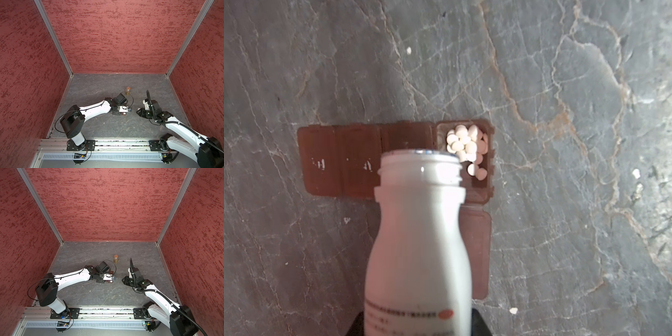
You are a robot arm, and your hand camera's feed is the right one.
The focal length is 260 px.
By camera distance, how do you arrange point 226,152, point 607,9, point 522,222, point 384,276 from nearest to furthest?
point 384,276 < point 607,9 < point 522,222 < point 226,152

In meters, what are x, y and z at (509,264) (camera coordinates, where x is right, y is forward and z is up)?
(0.035, 0.155, -0.054)

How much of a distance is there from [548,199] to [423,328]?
3.93 inches

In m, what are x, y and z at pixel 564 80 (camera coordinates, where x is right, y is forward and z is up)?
(0.053, 0.131, 0.038)

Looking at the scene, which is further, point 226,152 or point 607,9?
point 226,152

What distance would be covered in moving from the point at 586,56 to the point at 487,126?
0.173ft

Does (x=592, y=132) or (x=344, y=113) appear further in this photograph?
(x=344, y=113)

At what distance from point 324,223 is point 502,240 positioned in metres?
0.13

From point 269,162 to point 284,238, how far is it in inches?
2.37

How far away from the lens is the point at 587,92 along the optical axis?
130mm

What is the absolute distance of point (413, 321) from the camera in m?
0.07

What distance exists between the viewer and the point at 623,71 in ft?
0.41

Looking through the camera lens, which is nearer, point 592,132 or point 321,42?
point 592,132

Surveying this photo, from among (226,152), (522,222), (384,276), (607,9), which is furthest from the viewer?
(226,152)

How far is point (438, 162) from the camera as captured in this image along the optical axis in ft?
0.25

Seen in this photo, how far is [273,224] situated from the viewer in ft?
0.64

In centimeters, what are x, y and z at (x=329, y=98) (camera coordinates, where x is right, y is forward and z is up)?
(-7.8, 16.2, 4.2)

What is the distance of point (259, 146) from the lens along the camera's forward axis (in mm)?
184

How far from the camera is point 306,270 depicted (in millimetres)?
197

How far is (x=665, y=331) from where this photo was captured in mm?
142

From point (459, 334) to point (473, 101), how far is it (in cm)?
10.5

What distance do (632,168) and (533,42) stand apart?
0.07 meters

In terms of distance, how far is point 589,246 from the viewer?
0.468ft
